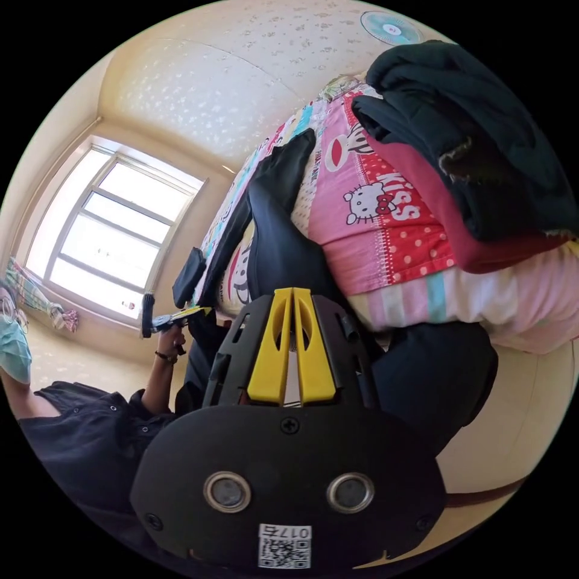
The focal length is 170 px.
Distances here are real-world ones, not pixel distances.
* **the point at [395, 213] distance from the point at [322, 317]:** 17.2 cm
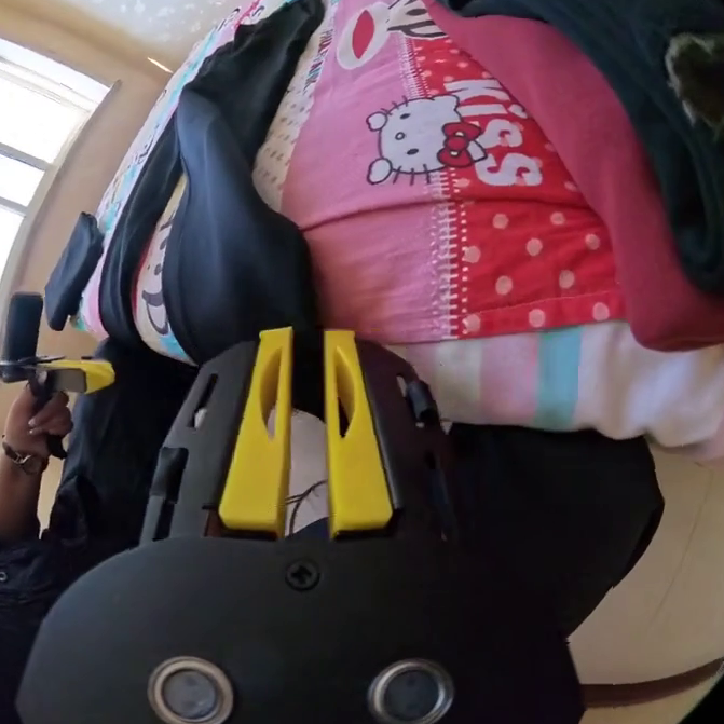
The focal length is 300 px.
* **the point at [514, 276] distance from the point at [382, 365]:** 7.5 cm
